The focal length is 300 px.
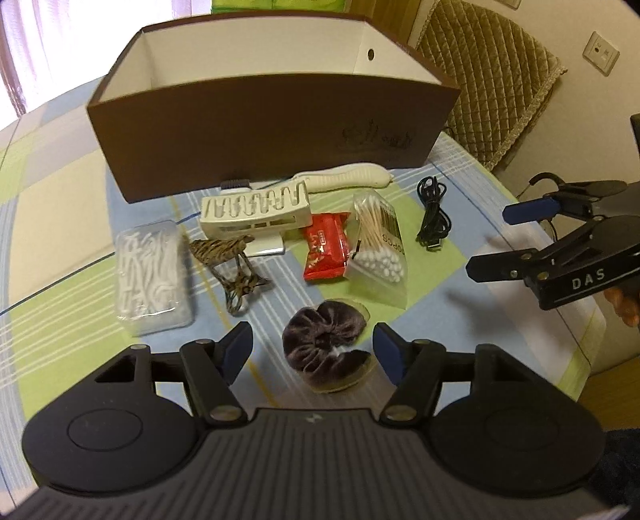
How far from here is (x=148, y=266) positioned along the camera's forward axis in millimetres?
205

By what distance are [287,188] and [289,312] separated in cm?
9.6

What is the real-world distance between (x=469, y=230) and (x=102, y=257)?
0.375m

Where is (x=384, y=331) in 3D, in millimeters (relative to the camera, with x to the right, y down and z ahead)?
(31, 33, 128)

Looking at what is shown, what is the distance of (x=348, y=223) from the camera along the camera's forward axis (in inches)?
9.82

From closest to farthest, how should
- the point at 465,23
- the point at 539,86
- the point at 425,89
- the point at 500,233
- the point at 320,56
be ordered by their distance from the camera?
the point at 425,89 < the point at 500,233 < the point at 320,56 < the point at 539,86 < the point at 465,23

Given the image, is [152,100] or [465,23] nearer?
[152,100]

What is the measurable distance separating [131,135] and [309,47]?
328 mm

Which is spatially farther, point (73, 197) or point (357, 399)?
point (73, 197)

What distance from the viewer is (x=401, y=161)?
1.057 feet

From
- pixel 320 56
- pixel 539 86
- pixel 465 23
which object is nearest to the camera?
pixel 320 56

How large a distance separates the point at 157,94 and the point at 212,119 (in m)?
0.051

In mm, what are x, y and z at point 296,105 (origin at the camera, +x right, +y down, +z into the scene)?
(-14, -124, 223)

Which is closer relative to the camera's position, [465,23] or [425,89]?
[425,89]

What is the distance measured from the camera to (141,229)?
22.1 centimetres

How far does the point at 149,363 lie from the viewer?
3.17 inches

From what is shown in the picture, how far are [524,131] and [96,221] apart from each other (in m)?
0.923

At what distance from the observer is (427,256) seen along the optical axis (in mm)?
270

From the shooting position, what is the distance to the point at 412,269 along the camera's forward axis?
0.856 ft

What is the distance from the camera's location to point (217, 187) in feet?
0.924

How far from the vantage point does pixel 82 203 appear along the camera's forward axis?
250 mm

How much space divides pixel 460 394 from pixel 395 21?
98.6cm

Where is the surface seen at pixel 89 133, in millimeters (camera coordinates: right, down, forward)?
(-321, -175, 308)
